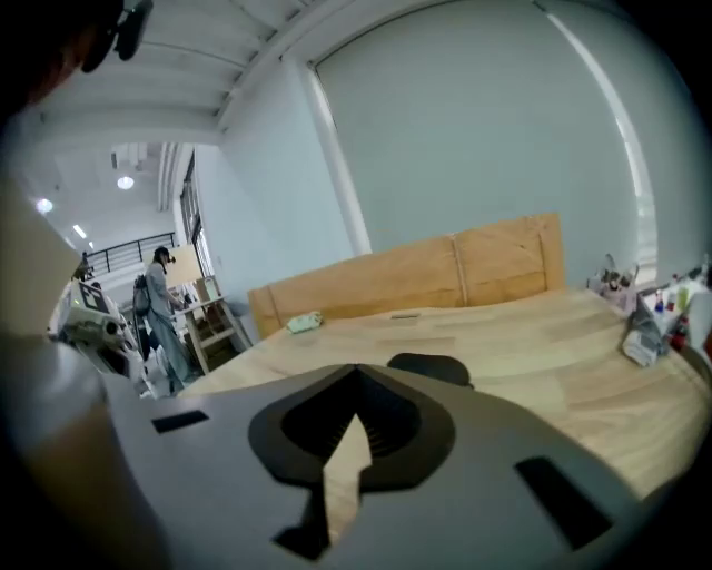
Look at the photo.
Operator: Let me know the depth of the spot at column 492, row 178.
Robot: 540mm.
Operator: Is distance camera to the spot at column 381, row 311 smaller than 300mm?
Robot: No.
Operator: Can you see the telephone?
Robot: No.
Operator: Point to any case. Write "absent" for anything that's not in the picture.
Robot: column 428, row 369
